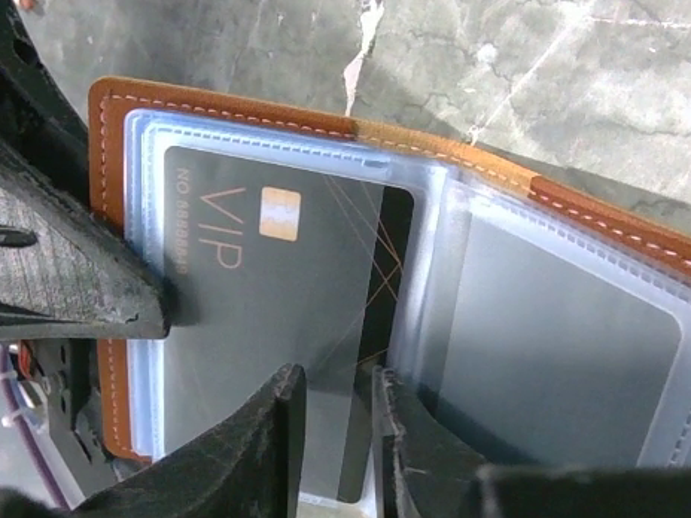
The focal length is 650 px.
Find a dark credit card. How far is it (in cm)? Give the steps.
Location: (283, 235)
Edge pixels: (174, 307), (387, 347)
Apparent size = √((387 - 174)² + (347 - 307)²) = 217 px
Physical size ≈ 5.0 cm
Distance from the camera = focal length × physical size / apparent size = 650 × 5.0 / 217 = 15.0 cm
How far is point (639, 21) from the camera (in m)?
0.10
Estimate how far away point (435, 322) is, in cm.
13.4
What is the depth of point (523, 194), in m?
0.12
